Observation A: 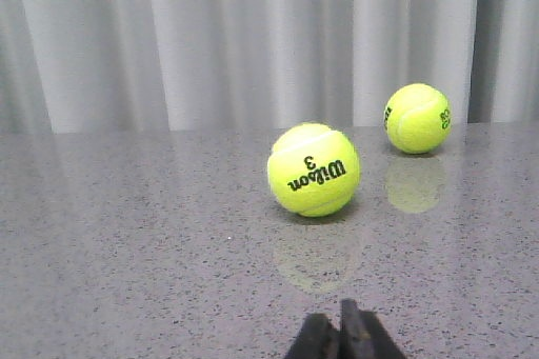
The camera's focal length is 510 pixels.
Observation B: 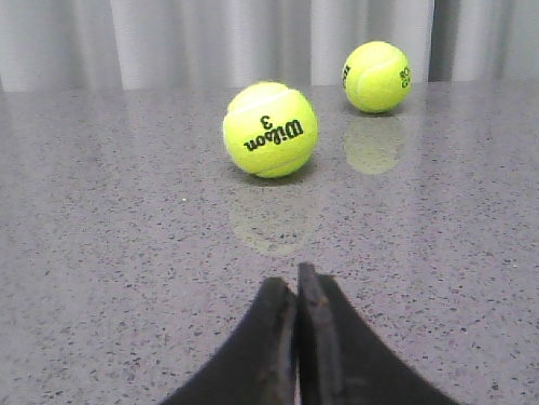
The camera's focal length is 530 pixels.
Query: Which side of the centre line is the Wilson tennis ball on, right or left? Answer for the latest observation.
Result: right
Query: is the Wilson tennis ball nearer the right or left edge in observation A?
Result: right
